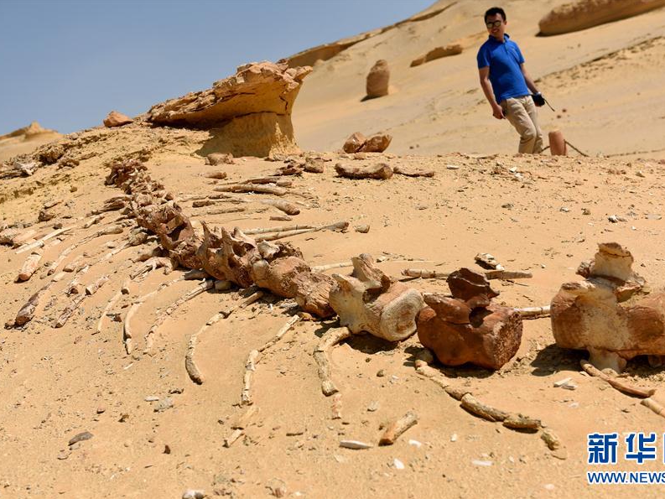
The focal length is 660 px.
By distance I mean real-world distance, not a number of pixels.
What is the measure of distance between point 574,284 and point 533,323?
565 millimetres

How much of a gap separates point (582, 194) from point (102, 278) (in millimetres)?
4210

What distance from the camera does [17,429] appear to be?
3.53 metres

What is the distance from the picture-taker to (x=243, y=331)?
3.83 meters

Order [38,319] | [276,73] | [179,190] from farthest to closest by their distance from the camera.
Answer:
1. [276,73]
2. [179,190]
3. [38,319]

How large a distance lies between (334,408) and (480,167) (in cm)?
449

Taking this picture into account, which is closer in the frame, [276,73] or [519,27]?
[276,73]

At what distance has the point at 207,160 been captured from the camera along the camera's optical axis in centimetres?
755

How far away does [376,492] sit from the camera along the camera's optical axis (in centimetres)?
242

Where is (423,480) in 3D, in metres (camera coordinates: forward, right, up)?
(2.43, 0.34, -0.86)

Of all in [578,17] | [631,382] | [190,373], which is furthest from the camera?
[578,17]

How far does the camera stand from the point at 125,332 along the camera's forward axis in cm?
418

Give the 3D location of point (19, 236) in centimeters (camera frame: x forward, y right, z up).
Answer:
(675, -319, 14)

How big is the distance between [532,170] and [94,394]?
4.77m

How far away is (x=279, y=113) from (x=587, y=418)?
6.72m

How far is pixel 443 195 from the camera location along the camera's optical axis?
595cm

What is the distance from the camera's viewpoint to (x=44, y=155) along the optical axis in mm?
8457

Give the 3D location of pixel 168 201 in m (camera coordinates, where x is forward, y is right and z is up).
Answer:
(6.08, -1.52, 0.44)

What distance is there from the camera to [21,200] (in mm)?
7938

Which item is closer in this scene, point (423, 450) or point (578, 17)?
point (423, 450)

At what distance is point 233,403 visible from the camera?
3.15 metres

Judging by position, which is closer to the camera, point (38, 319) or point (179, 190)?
point (38, 319)

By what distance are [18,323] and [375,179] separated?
134 inches
